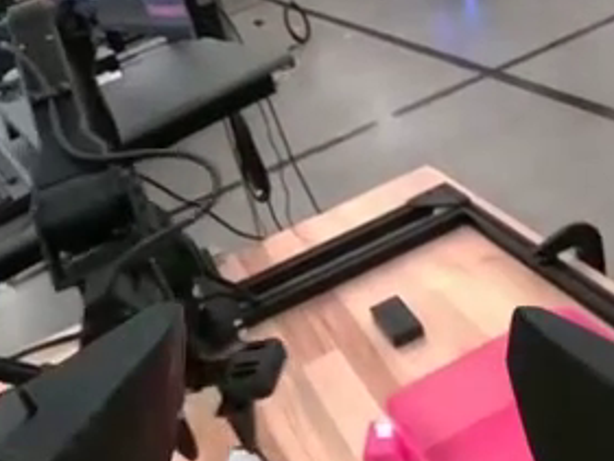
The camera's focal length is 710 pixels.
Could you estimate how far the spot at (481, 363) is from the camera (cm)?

61.3 cm

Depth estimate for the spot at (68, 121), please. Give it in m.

0.548 m

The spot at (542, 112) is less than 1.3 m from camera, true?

no

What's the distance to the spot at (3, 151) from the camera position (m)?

1.457 m

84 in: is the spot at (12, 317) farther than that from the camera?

yes

